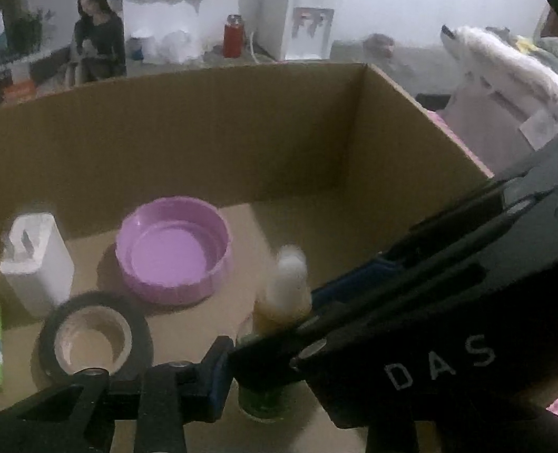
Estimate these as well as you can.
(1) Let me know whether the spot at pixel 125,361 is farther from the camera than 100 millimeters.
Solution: yes
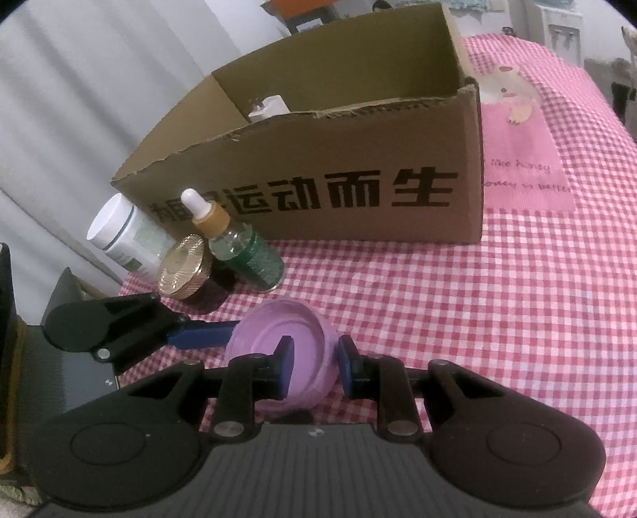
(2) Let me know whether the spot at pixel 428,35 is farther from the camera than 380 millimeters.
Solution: no
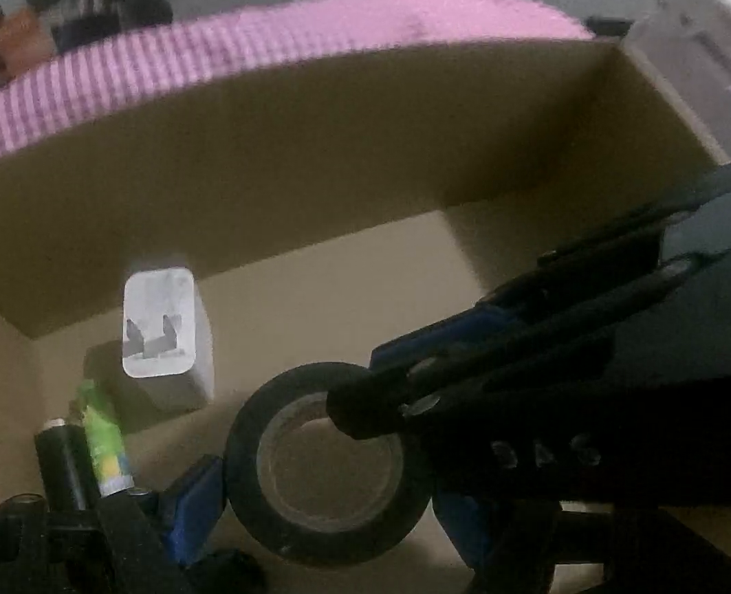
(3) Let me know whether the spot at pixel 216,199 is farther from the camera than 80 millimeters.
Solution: yes
